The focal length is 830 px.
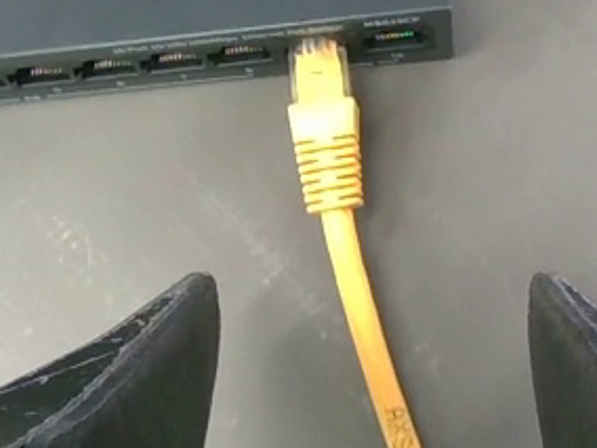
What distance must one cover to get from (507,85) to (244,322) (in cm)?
7.6

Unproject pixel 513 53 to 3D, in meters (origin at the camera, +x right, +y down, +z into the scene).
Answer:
(0.047, -0.037, 0.175)

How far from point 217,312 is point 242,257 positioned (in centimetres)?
3.3

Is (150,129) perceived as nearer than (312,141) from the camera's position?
No

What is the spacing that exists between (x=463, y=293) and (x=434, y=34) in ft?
0.175

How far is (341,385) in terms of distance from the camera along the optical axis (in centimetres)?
16.9

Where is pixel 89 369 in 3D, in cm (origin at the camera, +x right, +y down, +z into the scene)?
(-2.4, 1.7, 10.1)

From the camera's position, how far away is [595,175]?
0.546 ft

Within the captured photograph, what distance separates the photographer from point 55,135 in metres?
0.194

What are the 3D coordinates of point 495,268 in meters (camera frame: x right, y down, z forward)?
(0.041, 0.009, 0.167)

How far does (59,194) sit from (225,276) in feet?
0.142

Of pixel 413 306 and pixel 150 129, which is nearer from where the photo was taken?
pixel 413 306

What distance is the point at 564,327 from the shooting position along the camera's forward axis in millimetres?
118

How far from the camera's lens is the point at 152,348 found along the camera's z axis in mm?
109

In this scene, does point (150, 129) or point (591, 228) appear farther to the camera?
point (150, 129)

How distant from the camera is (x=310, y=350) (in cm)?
17.2

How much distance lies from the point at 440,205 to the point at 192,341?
0.067m

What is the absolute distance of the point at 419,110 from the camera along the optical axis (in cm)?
17.7

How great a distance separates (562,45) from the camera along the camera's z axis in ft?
0.569

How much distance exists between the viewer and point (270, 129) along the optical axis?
183 mm

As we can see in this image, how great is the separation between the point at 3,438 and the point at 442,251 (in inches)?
4.18
